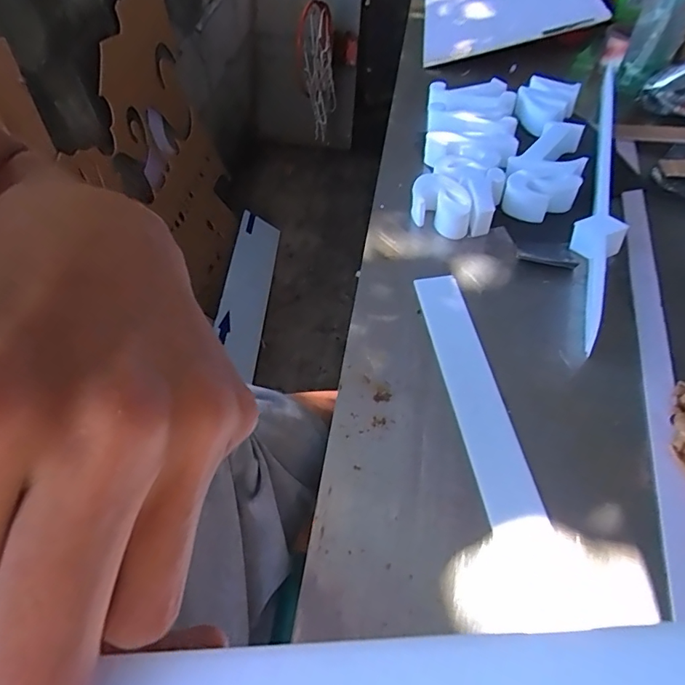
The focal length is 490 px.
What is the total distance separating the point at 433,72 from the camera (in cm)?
94.6

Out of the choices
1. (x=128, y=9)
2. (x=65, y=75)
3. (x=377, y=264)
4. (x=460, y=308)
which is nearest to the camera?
(x=460, y=308)

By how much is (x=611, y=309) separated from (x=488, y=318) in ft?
0.446

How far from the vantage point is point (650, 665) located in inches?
2.68

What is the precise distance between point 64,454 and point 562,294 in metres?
0.585

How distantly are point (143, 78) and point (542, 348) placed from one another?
149.7cm

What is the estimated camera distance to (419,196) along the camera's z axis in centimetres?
64.8

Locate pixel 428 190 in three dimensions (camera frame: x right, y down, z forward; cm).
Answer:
(11.4, -20.1, 64.9)

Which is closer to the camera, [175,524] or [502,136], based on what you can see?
[175,524]

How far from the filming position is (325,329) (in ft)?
5.233

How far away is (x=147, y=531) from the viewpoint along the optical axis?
3.95 inches

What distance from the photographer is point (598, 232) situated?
587mm

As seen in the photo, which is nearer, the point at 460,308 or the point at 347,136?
the point at 460,308

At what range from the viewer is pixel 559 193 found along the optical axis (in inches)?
24.99

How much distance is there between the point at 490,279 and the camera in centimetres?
60.0

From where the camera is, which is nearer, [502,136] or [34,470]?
[34,470]

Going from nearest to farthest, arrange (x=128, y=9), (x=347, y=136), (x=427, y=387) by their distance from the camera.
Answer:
(x=427, y=387) → (x=128, y=9) → (x=347, y=136)

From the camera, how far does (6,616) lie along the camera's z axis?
75 mm

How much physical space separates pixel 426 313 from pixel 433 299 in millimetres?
22

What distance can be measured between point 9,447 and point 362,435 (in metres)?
0.422

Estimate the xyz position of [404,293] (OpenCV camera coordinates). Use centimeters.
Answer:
(7.6, -6.0, 59.9)

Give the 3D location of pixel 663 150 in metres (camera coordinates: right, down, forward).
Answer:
(0.476, -0.285, 0.724)

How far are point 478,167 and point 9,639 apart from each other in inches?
27.94
